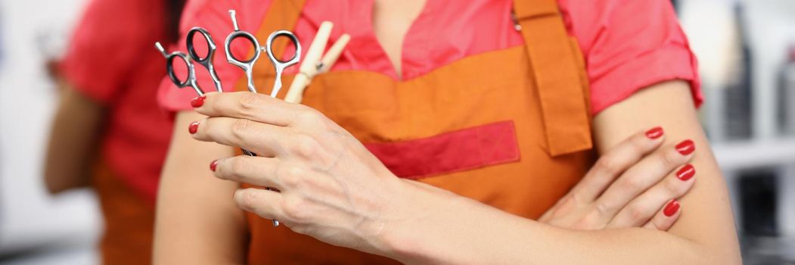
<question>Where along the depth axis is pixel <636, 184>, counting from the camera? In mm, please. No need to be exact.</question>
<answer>1113</answer>
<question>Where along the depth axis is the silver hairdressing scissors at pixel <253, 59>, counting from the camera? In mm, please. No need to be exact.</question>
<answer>991</answer>
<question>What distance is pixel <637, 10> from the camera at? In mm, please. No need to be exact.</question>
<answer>1127</answer>
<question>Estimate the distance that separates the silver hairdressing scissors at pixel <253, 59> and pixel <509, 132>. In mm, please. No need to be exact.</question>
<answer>252</answer>
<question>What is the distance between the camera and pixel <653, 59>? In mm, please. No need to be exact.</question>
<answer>1102</answer>
